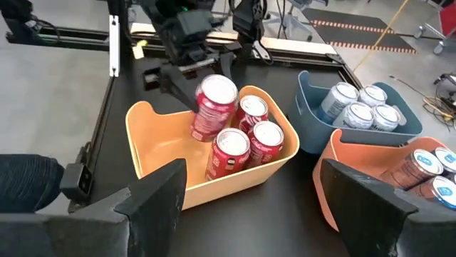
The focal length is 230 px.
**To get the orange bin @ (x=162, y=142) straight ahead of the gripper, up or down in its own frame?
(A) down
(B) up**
A

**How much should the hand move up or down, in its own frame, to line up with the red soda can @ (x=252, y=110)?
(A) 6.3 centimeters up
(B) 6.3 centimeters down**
B

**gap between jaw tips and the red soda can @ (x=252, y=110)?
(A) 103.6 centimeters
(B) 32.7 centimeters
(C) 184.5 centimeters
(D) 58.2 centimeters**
B

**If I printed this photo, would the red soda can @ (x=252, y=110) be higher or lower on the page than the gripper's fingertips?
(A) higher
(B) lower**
A

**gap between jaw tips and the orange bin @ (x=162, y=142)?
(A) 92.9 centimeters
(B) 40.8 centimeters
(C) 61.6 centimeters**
B

